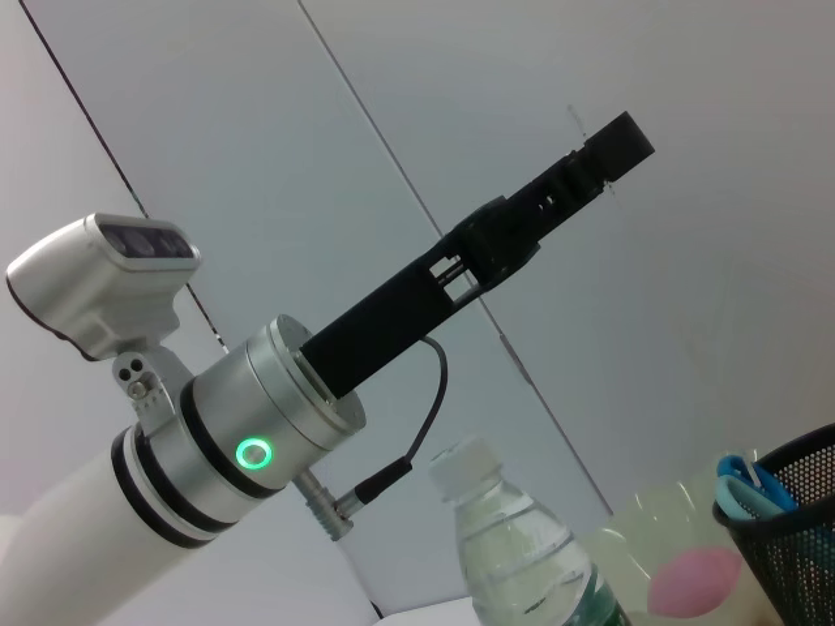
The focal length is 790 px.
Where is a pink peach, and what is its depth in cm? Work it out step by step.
Pixel: (690, 582)
Endpoints: (650, 582), (736, 582)
Apparent size = 736 - 650 = 86 px
Real size ≈ 4.8 cm
Distance = focal length × real size / apparent size = 790 × 4.8 / 86 = 44.1 cm
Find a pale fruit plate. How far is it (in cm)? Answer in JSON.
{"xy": [641, 522], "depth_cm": 57.8}
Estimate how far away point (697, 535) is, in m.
0.56
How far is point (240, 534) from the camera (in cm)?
88.8
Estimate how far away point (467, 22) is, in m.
0.58
